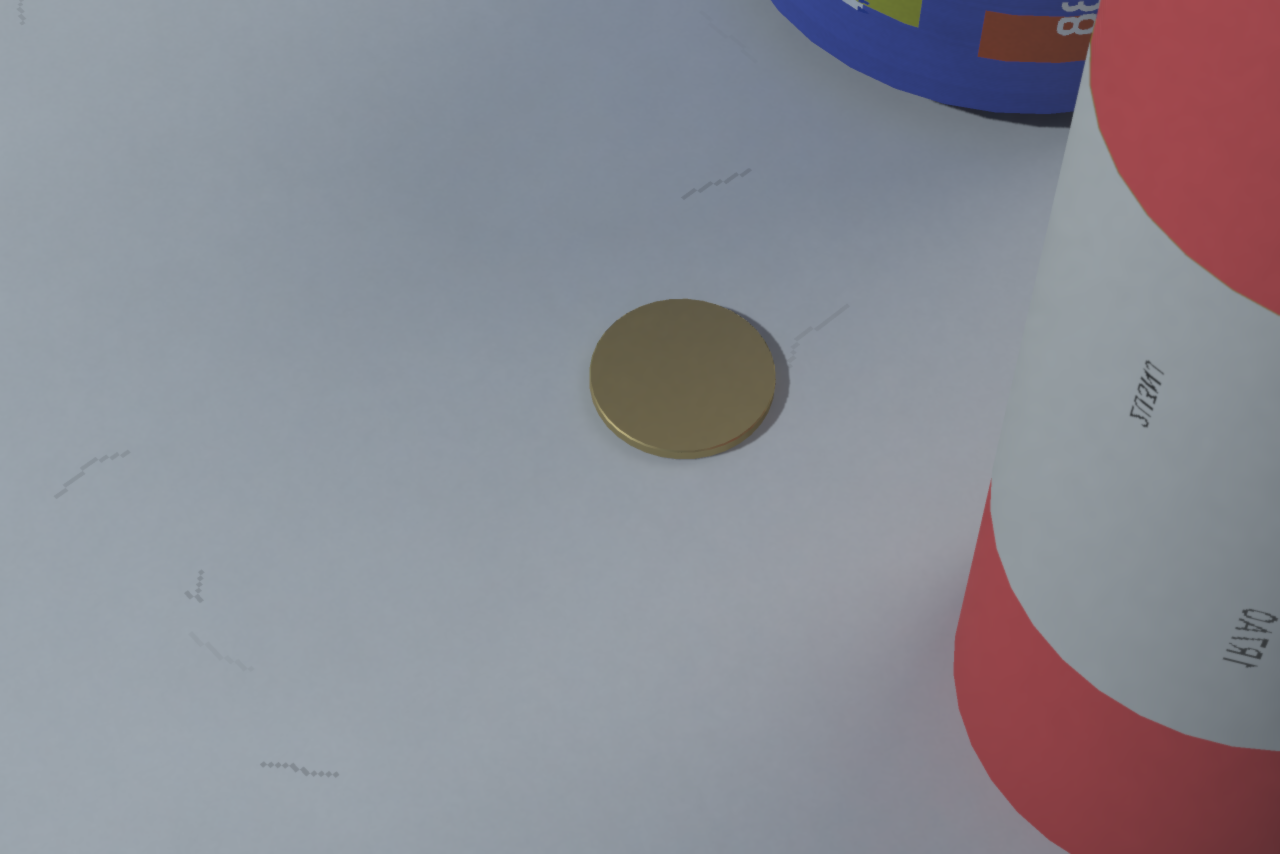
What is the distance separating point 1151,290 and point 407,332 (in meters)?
0.149

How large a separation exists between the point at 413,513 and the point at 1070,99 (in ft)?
0.368

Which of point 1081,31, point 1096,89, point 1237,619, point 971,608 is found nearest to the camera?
point 1096,89

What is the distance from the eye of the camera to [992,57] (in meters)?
0.375

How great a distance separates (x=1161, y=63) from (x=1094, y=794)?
116mm

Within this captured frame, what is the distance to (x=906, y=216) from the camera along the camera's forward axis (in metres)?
0.382

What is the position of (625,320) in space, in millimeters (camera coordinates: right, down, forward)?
(-2, -15, 369)

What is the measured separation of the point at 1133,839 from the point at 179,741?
0.387ft

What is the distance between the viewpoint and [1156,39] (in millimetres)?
224

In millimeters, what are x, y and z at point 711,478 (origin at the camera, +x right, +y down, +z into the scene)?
(10, 7, 357)

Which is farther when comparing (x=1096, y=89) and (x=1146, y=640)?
(x=1146, y=640)

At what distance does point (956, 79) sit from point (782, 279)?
3.8 centimetres

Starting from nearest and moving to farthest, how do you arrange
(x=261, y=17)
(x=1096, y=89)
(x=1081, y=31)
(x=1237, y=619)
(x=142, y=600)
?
(x=1096, y=89), (x=1237, y=619), (x=142, y=600), (x=1081, y=31), (x=261, y=17)

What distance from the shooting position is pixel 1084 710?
0.301 m

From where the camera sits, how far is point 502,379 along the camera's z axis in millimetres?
366

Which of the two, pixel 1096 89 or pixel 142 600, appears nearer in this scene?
pixel 1096 89

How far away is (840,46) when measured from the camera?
38.7 cm

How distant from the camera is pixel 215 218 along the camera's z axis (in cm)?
38.0

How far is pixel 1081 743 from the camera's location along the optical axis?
30.7cm

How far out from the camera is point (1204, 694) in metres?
0.285

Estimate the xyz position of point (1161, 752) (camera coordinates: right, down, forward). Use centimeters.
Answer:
(5.8, 3.6, 29.8)

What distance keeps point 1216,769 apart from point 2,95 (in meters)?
0.203
